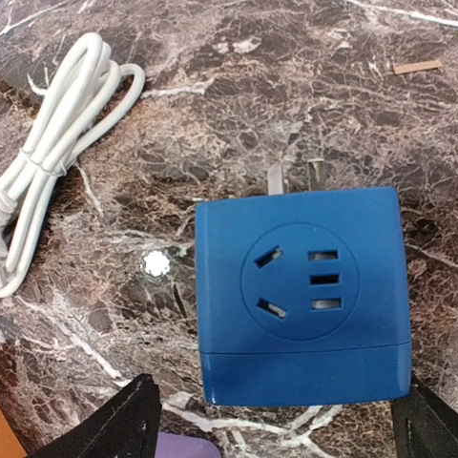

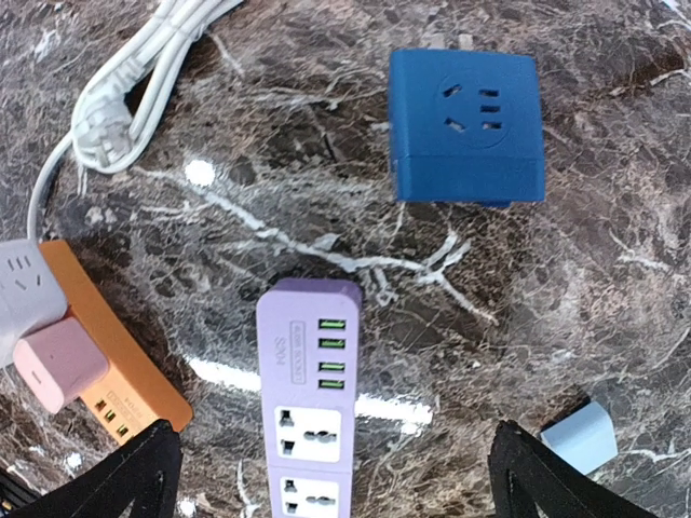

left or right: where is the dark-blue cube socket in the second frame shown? right
